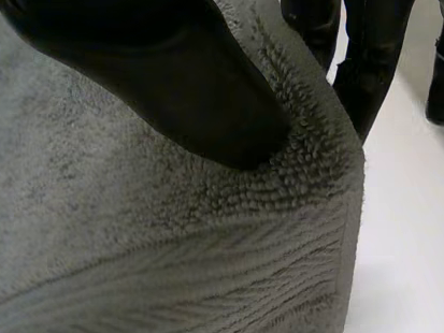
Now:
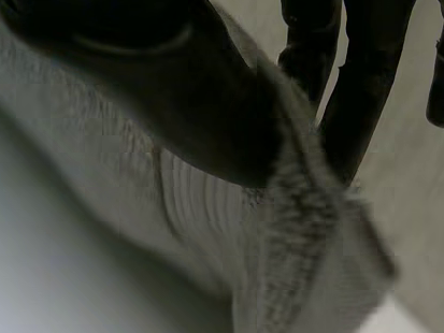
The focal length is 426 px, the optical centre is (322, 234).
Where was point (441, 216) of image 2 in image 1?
out of view
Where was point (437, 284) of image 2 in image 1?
out of view
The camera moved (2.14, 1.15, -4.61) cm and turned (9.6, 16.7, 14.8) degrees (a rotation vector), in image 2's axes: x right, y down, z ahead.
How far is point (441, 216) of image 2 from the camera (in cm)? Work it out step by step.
In image 1: out of view, so can't triangulate
Estimated depth: about 64.1 cm
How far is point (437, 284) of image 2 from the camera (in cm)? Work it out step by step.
In image 1: out of view, so can't triangulate
Estimated depth: about 65.2 cm
